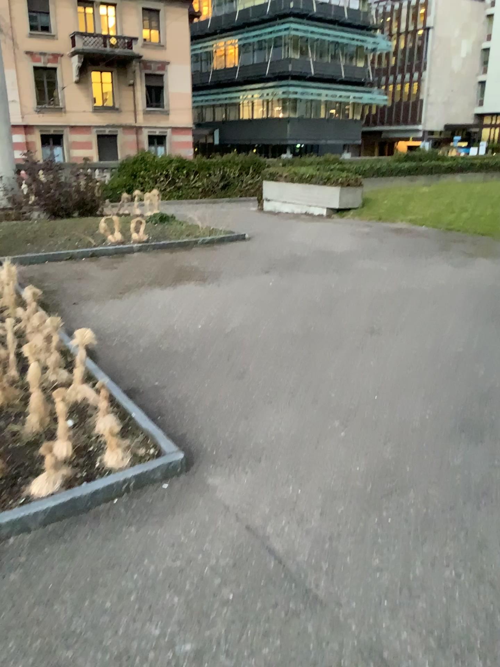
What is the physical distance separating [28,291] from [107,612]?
257cm

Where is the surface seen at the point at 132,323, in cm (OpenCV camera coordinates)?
(-95, -3, 452)

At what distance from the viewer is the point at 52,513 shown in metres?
2.24

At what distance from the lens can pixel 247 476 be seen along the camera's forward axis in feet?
8.16

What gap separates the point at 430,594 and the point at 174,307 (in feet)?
11.4

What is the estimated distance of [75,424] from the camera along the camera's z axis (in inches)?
111

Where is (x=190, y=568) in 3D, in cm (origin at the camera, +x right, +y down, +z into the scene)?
(-21, 86, 198)

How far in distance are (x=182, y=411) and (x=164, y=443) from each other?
0.42 m

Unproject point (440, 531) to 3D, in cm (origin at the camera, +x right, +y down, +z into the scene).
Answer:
(73, 78, 211)

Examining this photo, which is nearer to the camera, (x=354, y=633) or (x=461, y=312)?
(x=354, y=633)

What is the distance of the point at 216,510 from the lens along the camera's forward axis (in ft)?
7.46

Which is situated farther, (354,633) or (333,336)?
(333,336)

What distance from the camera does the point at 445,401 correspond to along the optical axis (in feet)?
10.3

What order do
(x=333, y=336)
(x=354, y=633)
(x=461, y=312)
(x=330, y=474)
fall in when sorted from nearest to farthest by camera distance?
1. (x=354, y=633)
2. (x=330, y=474)
3. (x=333, y=336)
4. (x=461, y=312)

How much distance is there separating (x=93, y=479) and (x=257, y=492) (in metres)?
0.71

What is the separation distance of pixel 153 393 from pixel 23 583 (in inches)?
57.9

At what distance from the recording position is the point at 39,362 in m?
3.34

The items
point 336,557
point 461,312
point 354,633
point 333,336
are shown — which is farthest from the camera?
point 461,312

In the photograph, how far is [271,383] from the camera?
3434mm

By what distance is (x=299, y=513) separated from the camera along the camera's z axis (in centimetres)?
224

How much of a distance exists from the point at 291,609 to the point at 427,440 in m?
1.27

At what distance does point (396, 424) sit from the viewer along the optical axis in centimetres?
290
